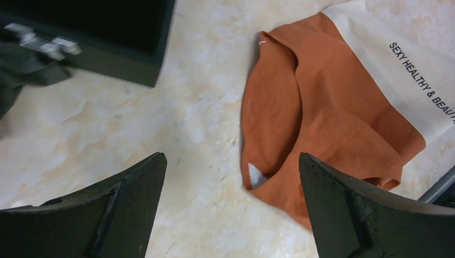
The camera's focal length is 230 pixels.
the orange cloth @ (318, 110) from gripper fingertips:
0.167 metres
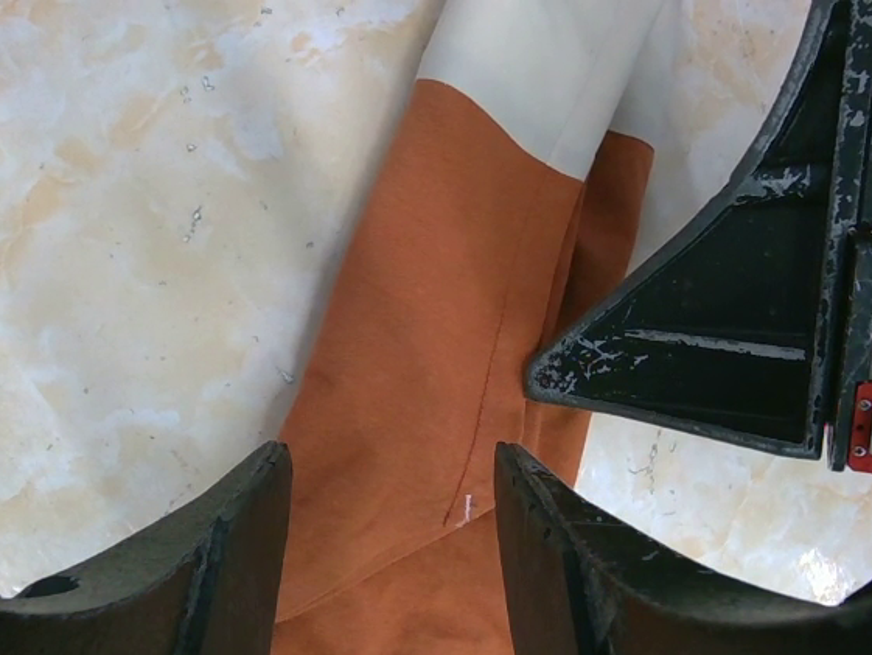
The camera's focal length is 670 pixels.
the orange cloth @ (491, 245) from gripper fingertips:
0.086 metres
